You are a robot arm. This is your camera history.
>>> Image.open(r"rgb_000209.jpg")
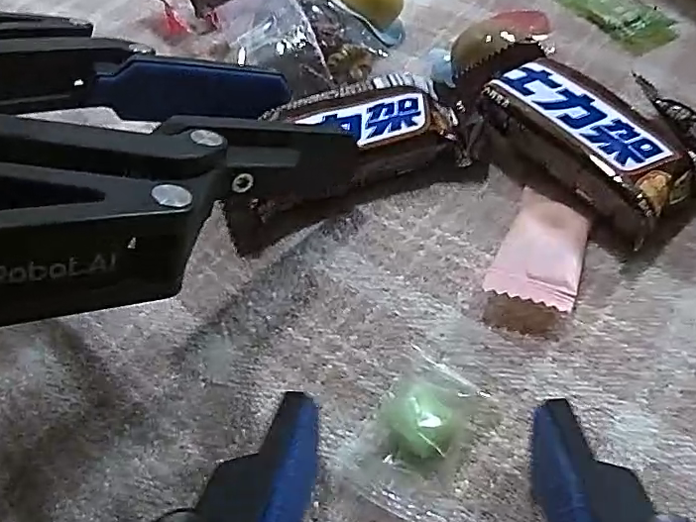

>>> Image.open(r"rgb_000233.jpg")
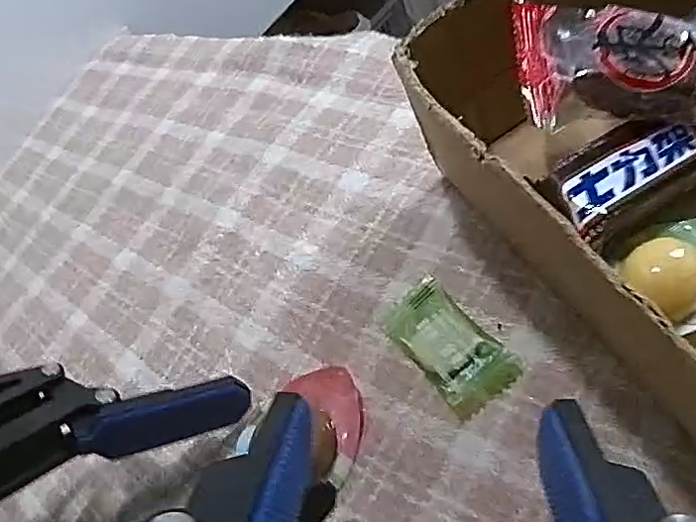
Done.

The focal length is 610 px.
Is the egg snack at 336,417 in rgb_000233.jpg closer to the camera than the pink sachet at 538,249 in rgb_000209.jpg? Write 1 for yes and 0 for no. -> 0
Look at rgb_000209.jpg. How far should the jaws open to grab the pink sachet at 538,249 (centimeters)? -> 2.1
